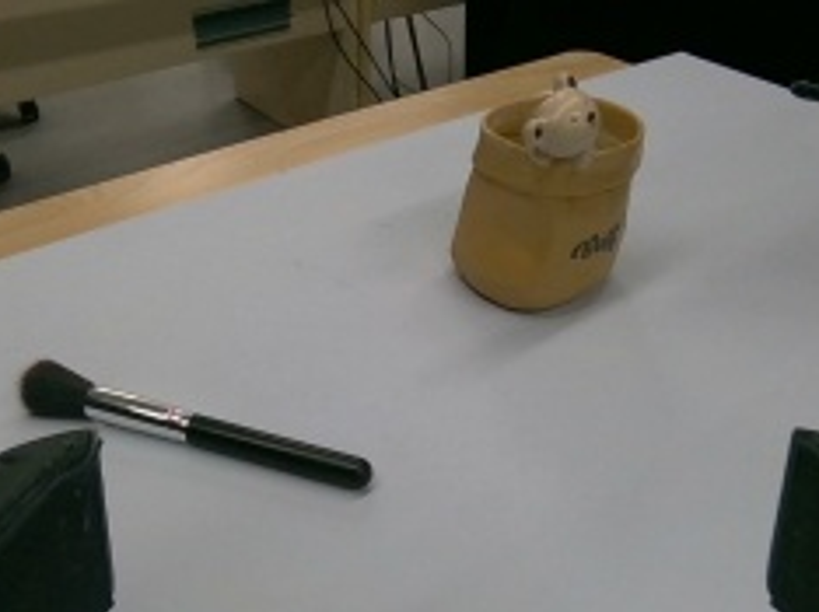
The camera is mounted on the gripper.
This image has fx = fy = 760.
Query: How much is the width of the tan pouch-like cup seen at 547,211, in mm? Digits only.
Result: 74
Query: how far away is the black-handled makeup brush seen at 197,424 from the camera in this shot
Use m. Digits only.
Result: 0.296
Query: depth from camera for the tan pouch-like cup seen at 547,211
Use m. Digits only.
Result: 0.332
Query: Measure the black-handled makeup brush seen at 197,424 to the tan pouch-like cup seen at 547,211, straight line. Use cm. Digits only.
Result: 17.6
